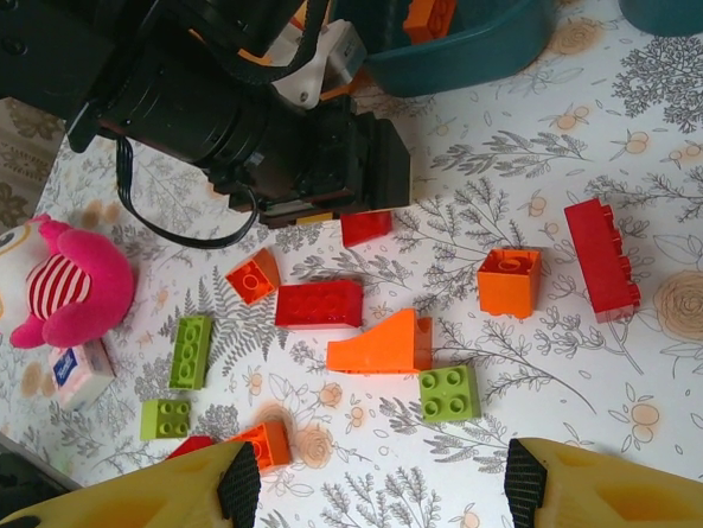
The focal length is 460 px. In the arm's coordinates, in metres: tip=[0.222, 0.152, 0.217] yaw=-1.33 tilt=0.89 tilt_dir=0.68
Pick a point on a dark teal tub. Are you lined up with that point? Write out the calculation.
Dark teal tub: pixel (498, 36)
Where the gripper would land if lowered vertically: (546, 449)
Error right in the picture: about 0.014 m (measured parallel to the ground, though from here the point appears left of the landing spot)
Error up in the picture: about 0.243 m
Picture right, in the arm's axes = (cos(yaw), sin(yaw)) = (cos(-1.33), sin(-1.33)) = (0.238, -0.971)
Picture up, in the arm's axes = (-sin(yaw), cos(yaw)) = (0.971, 0.238)
Move = error right * picture right + error up * picture up = 0.014 * (0.238, -0.971) + 0.243 * (0.971, 0.238) = (0.239, 0.044) m
New position = tip + move = (0.222, 0.152) + (0.239, 0.044) = (0.461, 0.196) m
Length of the move = sqrt(0.239^2 + 0.044^2) = 0.243 m
Lined up (within 0.02 m)? 0.243 >= 0.02, so no
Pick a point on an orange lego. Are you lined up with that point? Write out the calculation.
Orange lego: pixel (395, 347)
Where the gripper would land if lowered vertically: (546, 449)
Error right in the picture: about -0.077 m
Error up in the picture: about 0.062 m
Picture right, in the arm's axes = (cos(yaw), sin(yaw)) = (cos(-1.33), sin(-1.33)) = (0.238, -0.971)
Picture up, in the arm's axes = (-sin(yaw), cos(yaw)) = (0.971, 0.238)
Move = error right * picture right + error up * picture up = -0.077 * (0.238, -0.971) + 0.062 * (0.971, 0.238) = (0.042, 0.090) m
New position = tip + move = (0.222, 0.152) + (0.042, 0.090) = (0.264, 0.242) m
Length of the move = sqrt(0.042^2 + 0.090^2) = 0.099 m
Lined up (within 0.02 m)? 0.099 >= 0.02, so no
